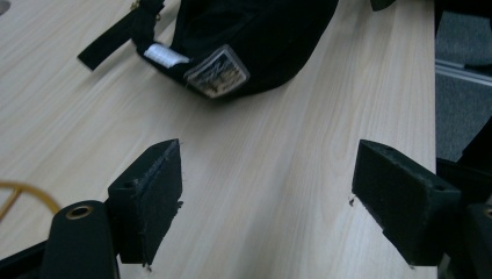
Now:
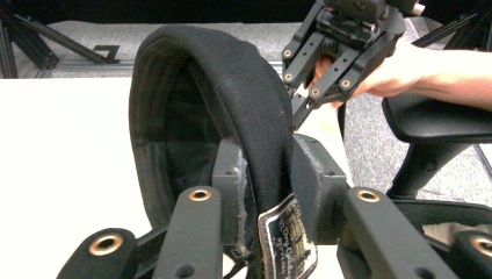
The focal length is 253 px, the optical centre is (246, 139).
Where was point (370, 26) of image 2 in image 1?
out of view
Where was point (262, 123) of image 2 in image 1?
moved
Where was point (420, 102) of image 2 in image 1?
out of view
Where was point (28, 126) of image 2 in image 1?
out of view
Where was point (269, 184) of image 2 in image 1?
moved
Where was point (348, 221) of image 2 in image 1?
on the gripper
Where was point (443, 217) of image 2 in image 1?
out of view
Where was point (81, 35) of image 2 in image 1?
out of view
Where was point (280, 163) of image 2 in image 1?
moved
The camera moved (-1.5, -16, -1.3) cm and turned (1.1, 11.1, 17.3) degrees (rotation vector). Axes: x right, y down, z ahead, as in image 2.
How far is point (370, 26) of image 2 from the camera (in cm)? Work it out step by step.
In image 1: out of view, so can't triangulate
Depth by eye ≈ 19.3 cm
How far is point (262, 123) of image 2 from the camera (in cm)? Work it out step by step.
In image 1: it moved, so can't triangulate
Depth by eye ≈ 9.4 cm
